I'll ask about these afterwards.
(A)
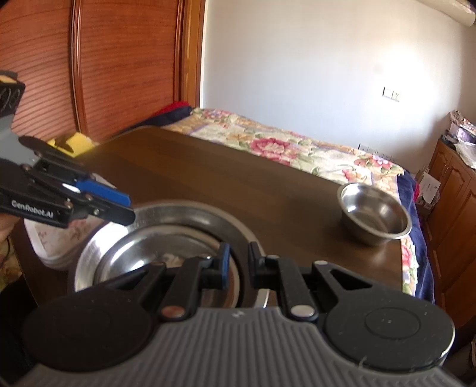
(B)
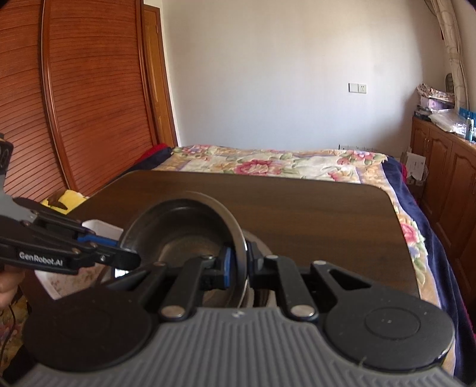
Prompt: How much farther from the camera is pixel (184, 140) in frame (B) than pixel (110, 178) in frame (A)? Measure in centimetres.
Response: 210.4 cm

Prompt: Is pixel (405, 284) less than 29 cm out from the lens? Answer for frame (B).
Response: yes

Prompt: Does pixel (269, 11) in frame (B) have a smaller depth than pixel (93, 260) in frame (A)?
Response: no

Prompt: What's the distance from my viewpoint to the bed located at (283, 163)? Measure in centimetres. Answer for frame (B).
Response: 123.6 cm

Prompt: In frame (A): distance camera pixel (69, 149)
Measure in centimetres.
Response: 60.6 cm

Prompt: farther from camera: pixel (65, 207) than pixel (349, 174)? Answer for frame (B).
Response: no

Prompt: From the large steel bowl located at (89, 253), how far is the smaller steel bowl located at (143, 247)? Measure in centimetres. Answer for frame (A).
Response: 5.1 cm

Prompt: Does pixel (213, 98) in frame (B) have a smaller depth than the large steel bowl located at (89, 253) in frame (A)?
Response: no

